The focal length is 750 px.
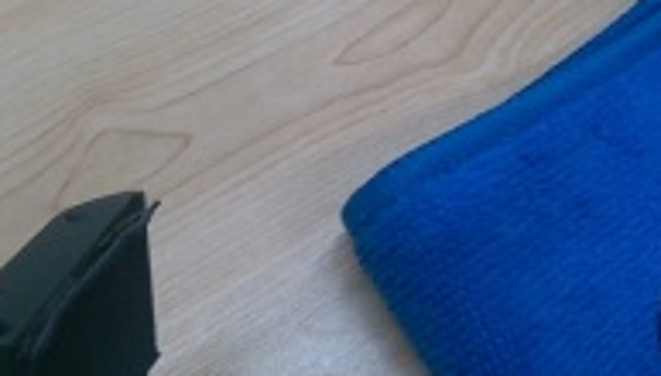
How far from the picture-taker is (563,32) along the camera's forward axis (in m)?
0.178

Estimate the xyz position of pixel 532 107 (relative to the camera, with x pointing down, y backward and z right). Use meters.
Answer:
(-0.017, -0.156, 0.042)

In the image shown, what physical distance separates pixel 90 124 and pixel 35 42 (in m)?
0.026

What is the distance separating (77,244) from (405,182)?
72 millimetres

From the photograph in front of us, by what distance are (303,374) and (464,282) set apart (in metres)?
0.035

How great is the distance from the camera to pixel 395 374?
140 mm

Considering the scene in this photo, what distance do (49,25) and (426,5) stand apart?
89 mm

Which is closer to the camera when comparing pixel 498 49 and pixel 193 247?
pixel 193 247

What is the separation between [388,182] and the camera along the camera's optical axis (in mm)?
144

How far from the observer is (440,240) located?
14.1 cm

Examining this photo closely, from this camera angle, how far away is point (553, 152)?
5.88 inches

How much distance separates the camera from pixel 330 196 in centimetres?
15.6

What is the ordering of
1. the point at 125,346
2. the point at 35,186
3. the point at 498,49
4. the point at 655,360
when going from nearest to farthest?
1. the point at 125,346
2. the point at 655,360
3. the point at 35,186
4. the point at 498,49

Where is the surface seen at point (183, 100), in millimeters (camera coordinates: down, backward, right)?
(-19, -164, -32)

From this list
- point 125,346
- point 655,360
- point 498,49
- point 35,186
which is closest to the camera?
point 125,346

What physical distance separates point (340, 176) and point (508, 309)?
45mm

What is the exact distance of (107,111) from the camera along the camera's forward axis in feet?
0.533

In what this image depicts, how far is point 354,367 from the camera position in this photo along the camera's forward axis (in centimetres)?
14.0

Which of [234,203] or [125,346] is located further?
[234,203]

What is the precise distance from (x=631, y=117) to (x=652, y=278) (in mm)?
39

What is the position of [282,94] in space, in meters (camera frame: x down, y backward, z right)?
(-0.021, -0.166, -0.011)

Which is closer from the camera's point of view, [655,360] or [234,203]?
[655,360]

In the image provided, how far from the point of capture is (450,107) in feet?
0.548
